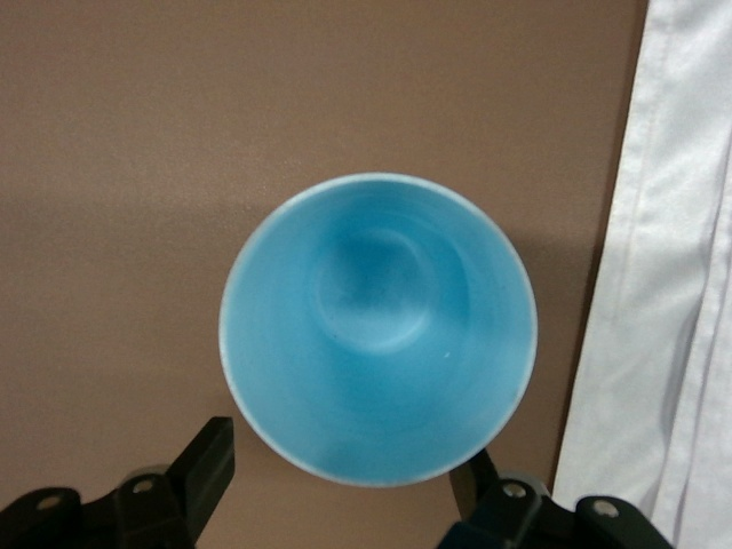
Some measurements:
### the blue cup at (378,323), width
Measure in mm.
74mm

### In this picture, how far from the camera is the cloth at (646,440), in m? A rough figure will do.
0.19m

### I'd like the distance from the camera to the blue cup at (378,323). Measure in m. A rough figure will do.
0.19m

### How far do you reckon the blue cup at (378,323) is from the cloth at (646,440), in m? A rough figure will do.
0.13m

